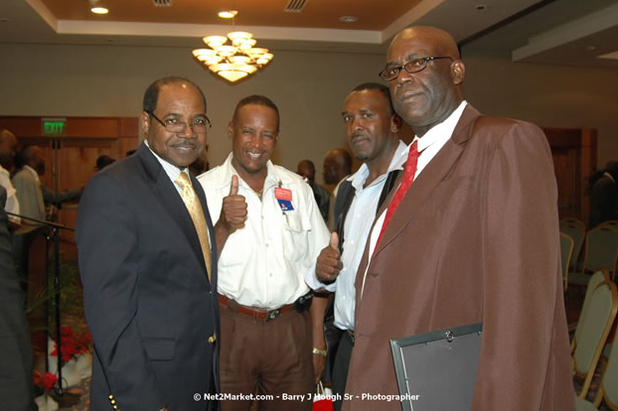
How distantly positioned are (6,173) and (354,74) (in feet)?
20.5

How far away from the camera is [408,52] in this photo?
151cm

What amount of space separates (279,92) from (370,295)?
854 centimetres

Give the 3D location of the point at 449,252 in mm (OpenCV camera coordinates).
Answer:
(349, 117, 1258)

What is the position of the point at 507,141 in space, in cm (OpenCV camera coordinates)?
(46, -15, 119)

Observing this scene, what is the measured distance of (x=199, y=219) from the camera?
6.35 ft

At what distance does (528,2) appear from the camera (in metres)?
6.63

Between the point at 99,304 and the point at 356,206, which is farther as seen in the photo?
the point at 356,206

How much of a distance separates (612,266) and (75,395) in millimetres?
5598

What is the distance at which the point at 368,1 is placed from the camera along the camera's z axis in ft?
24.1

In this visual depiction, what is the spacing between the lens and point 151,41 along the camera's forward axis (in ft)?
28.7

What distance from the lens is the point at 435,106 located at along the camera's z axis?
1500 mm

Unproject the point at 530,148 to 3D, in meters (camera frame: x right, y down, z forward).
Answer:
(0.51, -0.13, 1.17)

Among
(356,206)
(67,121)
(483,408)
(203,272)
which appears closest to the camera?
(483,408)

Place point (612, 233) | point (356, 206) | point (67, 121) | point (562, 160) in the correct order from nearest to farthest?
point (356, 206)
point (612, 233)
point (67, 121)
point (562, 160)

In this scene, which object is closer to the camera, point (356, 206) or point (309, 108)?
point (356, 206)

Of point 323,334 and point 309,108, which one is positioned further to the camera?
point 309,108

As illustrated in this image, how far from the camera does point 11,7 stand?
685 centimetres

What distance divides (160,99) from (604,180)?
7.76 m

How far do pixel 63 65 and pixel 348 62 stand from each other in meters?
5.20

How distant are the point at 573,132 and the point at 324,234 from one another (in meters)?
9.98

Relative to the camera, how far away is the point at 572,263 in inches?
237

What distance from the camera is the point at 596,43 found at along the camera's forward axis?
8.81m
